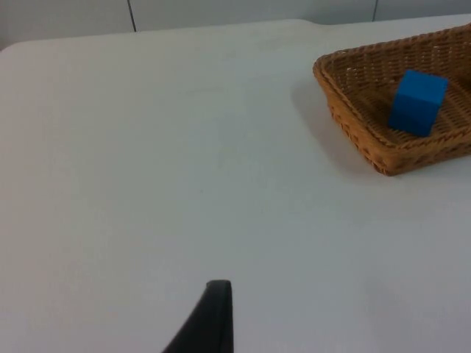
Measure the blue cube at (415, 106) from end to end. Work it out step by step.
True span ≈ 6.8 cm
Endpoints: (408, 132), (426, 74)
Span in pixels = √((426 − 408)² + (132 − 74)²) = 61 px
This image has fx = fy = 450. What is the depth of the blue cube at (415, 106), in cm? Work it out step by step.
Depth = focal length × true span / span in pixels = 450 × 6.8 / 61 = 50.2 cm
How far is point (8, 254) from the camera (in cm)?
46.3
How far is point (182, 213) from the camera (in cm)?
49.3
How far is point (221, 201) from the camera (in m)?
0.503
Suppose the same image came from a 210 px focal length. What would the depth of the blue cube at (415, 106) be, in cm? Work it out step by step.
Depth = focal length × true span / span in pixels = 210 × 6.8 / 61 = 23.4 cm
